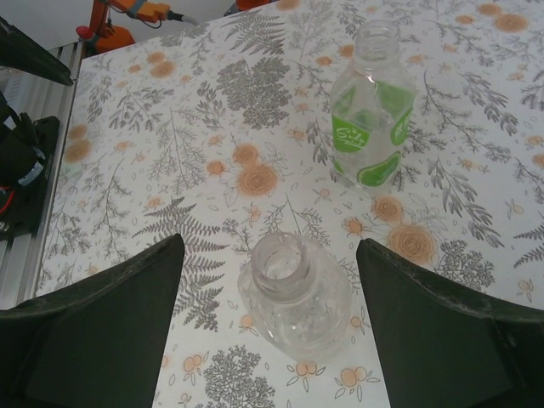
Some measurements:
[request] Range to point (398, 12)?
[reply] Looks like 500 mm.
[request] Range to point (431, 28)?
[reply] Looks like 467 mm.
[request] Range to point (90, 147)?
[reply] Looks like 458 mm.
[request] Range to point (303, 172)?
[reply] Looks like 372 mm.
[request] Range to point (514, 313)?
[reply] Looks like 69 mm.
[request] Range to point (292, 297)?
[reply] Looks like 163 mm.
